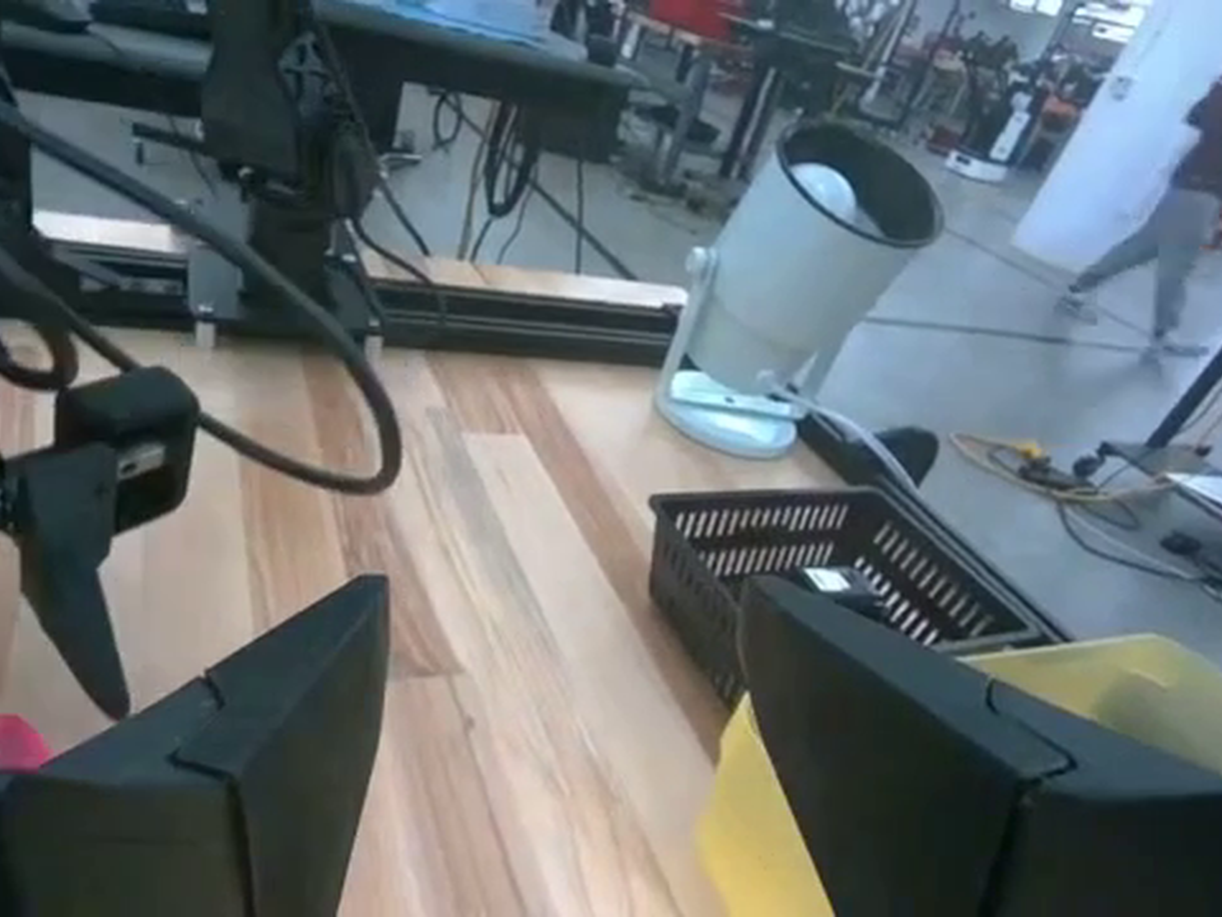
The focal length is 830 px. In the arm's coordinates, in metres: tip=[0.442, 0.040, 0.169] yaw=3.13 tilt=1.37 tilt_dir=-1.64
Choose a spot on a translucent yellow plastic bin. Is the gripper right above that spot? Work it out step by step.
Translucent yellow plastic bin: at (1129, 683)
Going straight down, the gripper lands: below the picture
Offset right in the picture ≈ 0.327 m
Offset up in the picture ≈ 0.181 m
Picture right, in the arm's axes = (cos(yaw), sin(yaw)) = (cos(3.13), sin(3.13)) = (-1.000, 0.012)
Picture up, in the arm's axes = (-sin(yaw), cos(yaw)) = (-0.012, -1.000)
Move = offset right × picture right + offset up × picture up = 0.327 × (-1.000, 0.012) + 0.181 × (-0.012, -1.000) = (-0.329, -0.177) m
Target = tip + move = (0.442, 0.040) + (-0.329, -0.177) = (0.113, -0.137) m
Distance to move = √((-0.329)² + (-0.177)²) = 0.374 m
Lined up (within 0.02 m)? 0.374 ≥ 0.02, so no
